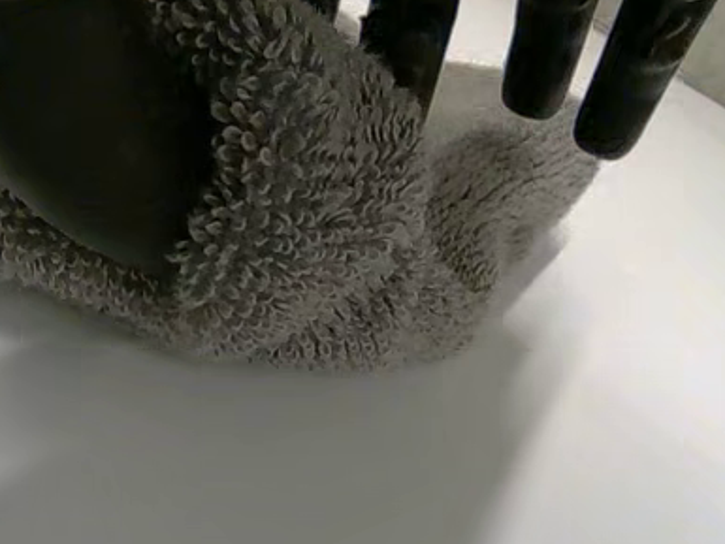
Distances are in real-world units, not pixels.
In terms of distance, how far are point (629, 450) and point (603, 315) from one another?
0.080 metres

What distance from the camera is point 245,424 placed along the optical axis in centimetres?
25.6

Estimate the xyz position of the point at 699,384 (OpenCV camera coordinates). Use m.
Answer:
(0.160, 0.054, 0.360)

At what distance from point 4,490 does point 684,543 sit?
248 millimetres

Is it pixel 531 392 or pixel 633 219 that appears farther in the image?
pixel 633 219

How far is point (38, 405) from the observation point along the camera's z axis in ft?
0.765

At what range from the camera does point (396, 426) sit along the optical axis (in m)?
0.278

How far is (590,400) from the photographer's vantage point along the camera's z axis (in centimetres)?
32.7

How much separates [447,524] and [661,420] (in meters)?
0.130

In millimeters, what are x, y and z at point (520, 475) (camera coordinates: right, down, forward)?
(61, 78, 285)

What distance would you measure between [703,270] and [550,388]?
168mm

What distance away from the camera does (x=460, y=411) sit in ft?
0.969

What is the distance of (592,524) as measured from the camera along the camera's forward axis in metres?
0.282

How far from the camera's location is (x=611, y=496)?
0.294m

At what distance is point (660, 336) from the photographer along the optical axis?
1.239 feet

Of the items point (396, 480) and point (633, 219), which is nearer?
point (396, 480)

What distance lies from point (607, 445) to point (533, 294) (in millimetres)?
83

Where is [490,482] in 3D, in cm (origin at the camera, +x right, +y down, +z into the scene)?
(4.8, 7.9, 27.8)

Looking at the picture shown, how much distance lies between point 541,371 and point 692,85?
43.9cm

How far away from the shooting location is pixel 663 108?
59.7 centimetres
